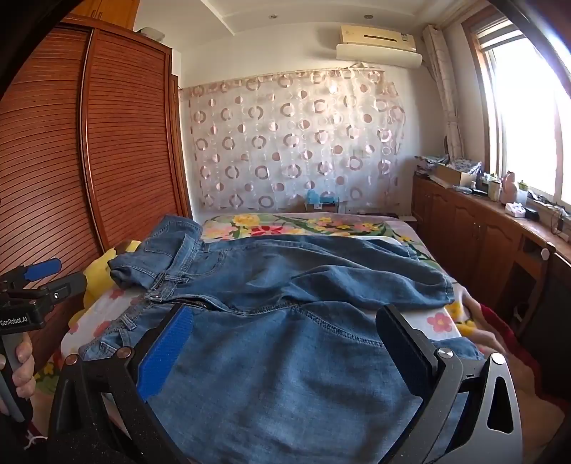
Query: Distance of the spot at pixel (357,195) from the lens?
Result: 2.14 m
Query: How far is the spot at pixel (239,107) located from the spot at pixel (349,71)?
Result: 1.16 m
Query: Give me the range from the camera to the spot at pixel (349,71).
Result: 1.68 m
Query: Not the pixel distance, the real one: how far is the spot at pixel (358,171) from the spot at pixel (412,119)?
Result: 0.84 m
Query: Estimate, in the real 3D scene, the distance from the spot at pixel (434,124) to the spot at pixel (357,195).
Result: 1.19 m
